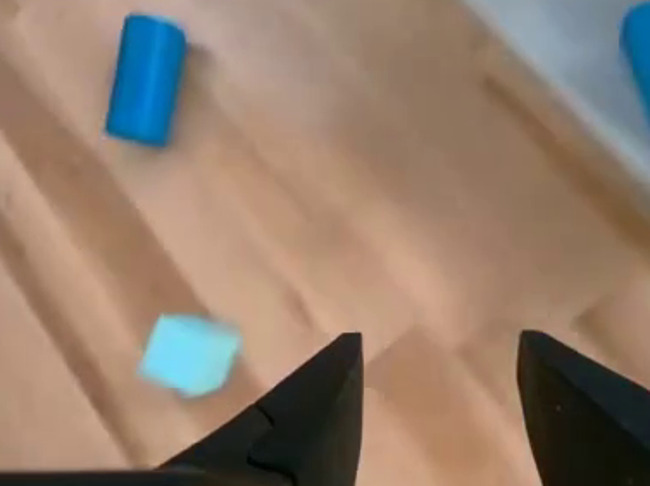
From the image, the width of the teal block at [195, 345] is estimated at 4 cm.
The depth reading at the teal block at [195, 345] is 26 cm.
